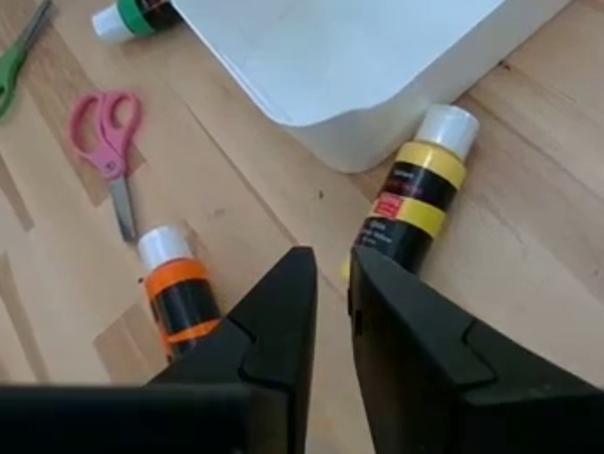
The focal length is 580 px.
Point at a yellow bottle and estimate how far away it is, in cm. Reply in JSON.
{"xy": [426, 177], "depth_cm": 26.8}
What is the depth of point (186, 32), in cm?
40.7
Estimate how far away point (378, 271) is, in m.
0.09
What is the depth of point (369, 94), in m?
0.33
